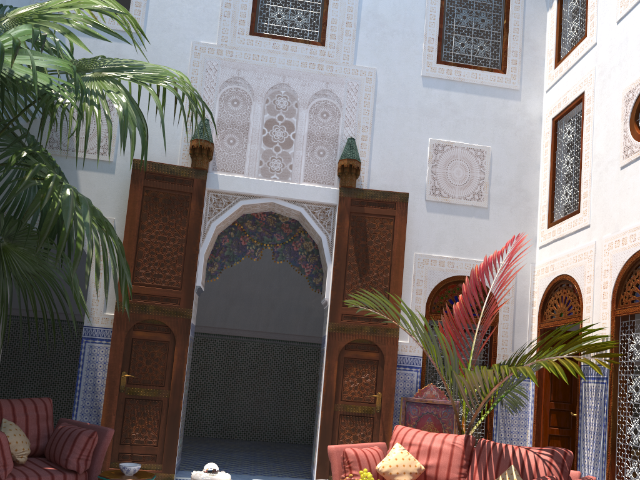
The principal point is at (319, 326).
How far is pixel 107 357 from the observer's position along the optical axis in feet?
13.9

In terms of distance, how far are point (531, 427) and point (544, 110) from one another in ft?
9.11

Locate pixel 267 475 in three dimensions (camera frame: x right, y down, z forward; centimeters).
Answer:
(-44, 127, 464)

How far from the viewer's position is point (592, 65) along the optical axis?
417cm

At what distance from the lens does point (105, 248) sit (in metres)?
3.52

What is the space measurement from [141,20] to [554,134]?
141 inches

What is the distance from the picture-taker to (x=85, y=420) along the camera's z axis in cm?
419

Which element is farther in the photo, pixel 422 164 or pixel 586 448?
pixel 422 164

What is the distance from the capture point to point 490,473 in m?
3.03

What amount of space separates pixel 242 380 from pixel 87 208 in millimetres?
4391

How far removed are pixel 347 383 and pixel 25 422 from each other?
7.46 ft

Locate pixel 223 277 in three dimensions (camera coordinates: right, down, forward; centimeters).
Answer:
(-127, -65, 717)

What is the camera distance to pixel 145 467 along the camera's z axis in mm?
4135

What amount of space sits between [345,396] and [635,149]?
265cm

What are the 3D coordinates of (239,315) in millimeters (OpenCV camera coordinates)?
(-1058, -146, 7155)

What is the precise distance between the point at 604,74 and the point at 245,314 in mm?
4710

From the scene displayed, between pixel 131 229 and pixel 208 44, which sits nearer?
pixel 131 229

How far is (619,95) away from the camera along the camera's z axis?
12.5 ft

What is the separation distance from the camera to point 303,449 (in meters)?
6.63

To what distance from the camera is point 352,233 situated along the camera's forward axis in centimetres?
449

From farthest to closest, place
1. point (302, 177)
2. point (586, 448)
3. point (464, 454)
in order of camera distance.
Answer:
1. point (302, 177)
2. point (586, 448)
3. point (464, 454)

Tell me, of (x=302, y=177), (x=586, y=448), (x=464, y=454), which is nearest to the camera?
(x=464, y=454)
